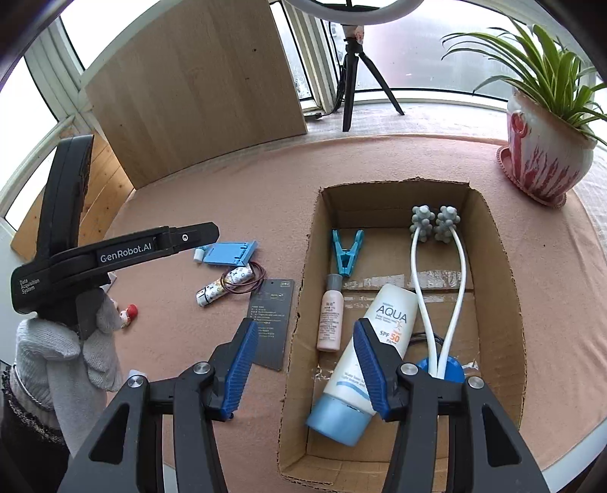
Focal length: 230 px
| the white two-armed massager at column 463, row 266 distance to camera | 0.17 meters |
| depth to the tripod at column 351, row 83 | 0.33 meters |
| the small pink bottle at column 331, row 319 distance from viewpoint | 0.20 meters |
